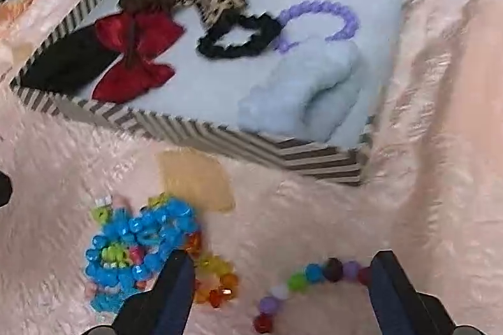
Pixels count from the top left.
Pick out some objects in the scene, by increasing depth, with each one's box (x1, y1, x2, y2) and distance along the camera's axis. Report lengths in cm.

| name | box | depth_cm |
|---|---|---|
| light blue scrunchie | [238, 41, 365, 143] | 20.8 |
| colorful beaded bracelet | [85, 194, 239, 313] | 20.8 |
| black hair tie | [196, 10, 283, 59] | 27.9 |
| purple hair tie | [272, 1, 360, 54] | 28.0 |
| red bow | [92, 11, 184, 103] | 31.3 |

